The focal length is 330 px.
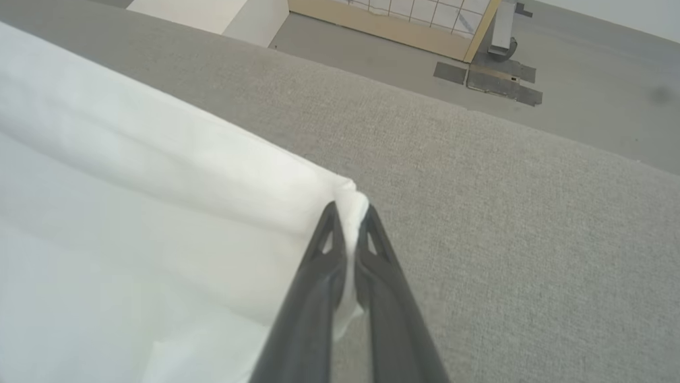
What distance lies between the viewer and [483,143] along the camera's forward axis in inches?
10.82

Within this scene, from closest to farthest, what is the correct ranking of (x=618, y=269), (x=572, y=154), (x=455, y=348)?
1. (x=455, y=348)
2. (x=618, y=269)
3. (x=572, y=154)

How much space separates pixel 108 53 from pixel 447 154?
1.053 feet

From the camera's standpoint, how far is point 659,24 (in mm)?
667

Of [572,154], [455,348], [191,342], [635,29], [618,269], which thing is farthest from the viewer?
[635,29]

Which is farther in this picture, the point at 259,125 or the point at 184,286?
the point at 259,125

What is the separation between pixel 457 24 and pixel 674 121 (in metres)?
0.509

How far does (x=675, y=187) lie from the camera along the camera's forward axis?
0.270 m

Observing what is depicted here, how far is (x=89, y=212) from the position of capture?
19.3 centimetres

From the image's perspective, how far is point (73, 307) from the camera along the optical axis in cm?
19.1

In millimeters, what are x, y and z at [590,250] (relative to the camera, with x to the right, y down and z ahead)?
(179, 42, 236)

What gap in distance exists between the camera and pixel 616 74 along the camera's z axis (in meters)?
0.731

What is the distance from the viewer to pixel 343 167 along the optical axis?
25.3cm

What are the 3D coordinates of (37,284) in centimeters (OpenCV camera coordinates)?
(-18.0, 5.5, 19.4)

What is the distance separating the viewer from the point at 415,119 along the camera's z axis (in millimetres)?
283

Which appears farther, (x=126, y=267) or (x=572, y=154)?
(x=572, y=154)

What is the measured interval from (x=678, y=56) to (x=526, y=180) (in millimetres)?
882

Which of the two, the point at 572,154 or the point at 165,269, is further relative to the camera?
the point at 572,154

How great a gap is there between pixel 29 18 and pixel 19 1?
54mm

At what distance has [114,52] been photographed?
303mm

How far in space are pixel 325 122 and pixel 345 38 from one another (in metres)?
0.582

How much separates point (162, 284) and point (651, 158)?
2.795 ft

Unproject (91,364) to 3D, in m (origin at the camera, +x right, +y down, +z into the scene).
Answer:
(-0.137, 0.096, 0.182)
